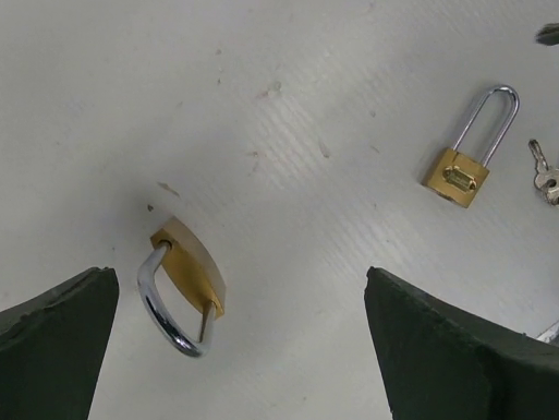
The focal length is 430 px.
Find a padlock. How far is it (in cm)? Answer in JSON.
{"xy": [457, 177], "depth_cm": 25.1}
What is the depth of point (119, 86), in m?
0.25
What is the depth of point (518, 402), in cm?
6.5
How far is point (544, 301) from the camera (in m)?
0.28
